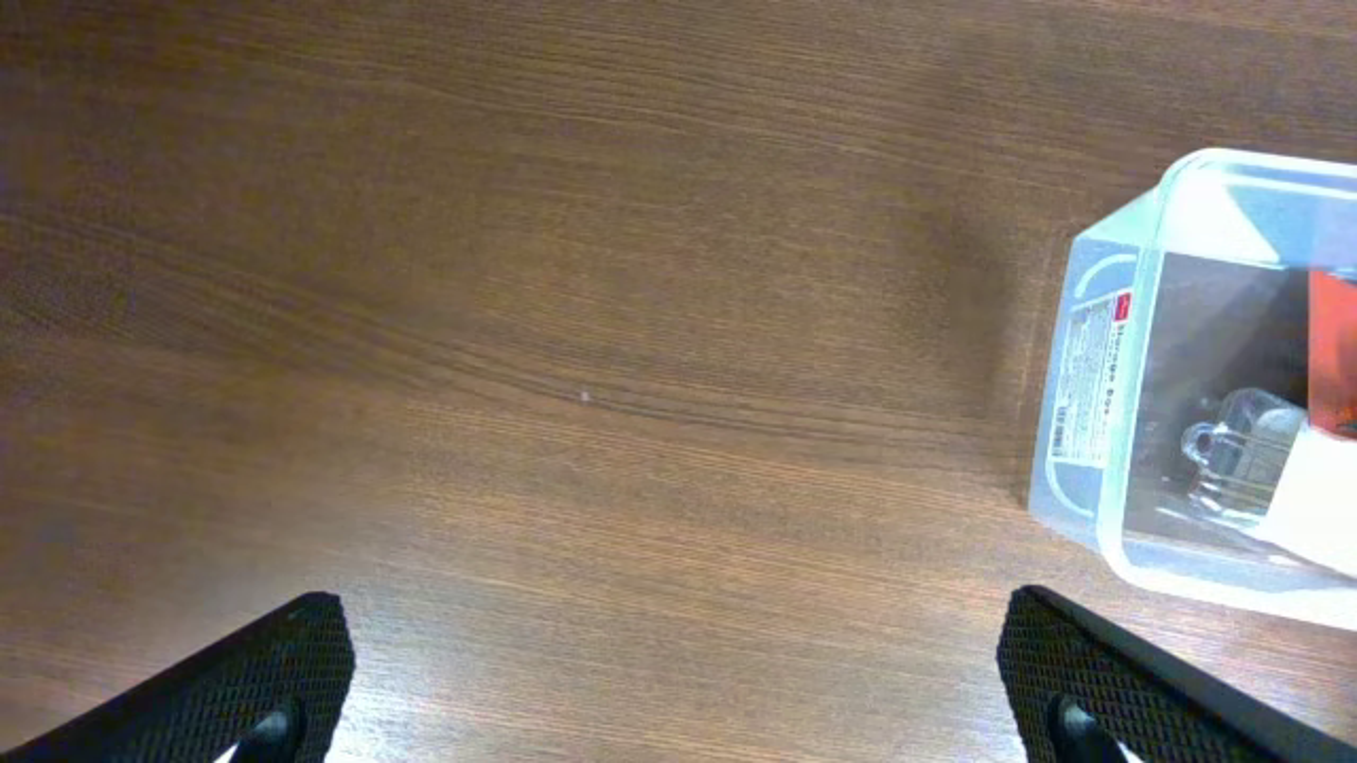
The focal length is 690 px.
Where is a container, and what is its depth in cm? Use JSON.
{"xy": [1175, 374], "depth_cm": 37.5}
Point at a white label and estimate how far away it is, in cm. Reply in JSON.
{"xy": [1095, 331], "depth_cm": 31.7}
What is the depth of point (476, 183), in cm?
40.3
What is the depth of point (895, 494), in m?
0.38
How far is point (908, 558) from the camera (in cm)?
38.1
